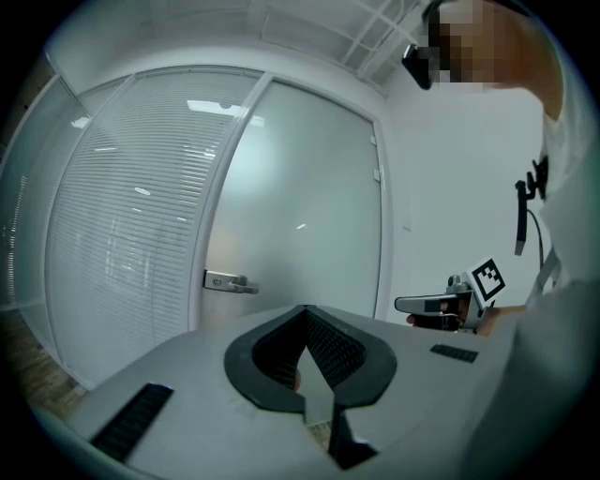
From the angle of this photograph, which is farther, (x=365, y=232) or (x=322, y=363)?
(x=365, y=232)

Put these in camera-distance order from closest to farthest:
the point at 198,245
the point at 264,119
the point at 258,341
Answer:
the point at 258,341, the point at 198,245, the point at 264,119

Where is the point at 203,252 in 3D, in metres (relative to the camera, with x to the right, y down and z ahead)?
(-0.362, 0.053, 0.463)

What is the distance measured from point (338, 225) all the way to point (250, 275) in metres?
0.47

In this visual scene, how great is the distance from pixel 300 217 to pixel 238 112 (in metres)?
0.63

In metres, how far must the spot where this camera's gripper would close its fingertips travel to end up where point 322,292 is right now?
0.56

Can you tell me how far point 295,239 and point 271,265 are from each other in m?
0.15

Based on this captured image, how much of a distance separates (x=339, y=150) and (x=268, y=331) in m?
0.92

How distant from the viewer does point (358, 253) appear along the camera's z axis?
707 millimetres

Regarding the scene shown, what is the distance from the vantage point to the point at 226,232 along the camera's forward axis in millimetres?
521

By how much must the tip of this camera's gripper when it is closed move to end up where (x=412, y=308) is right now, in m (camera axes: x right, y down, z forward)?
(0.171, 0.062, 0.072)

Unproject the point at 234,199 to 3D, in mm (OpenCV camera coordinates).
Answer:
(-276, -162, 542)

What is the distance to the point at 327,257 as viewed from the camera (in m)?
0.65

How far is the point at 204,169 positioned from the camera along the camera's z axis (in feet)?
1.59

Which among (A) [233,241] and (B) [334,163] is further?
(B) [334,163]

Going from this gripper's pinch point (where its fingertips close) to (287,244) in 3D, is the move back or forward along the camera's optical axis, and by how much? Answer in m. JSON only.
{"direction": "forward", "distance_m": 0.486}

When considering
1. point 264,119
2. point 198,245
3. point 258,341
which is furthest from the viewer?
point 264,119

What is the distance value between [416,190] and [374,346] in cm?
113.2

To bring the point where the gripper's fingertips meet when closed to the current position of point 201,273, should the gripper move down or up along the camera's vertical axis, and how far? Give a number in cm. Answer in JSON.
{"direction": "down", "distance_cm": 7.6}

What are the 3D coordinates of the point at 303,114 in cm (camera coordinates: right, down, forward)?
(1.0, -74.6, 69.4)

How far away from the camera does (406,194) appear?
2.760ft

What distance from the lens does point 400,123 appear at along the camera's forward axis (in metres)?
0.92

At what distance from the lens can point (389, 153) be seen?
849 millimetres

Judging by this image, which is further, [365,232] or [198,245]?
[365,232]

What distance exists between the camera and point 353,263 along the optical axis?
692mm

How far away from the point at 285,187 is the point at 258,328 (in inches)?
24.22

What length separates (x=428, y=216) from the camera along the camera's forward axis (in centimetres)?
70.9
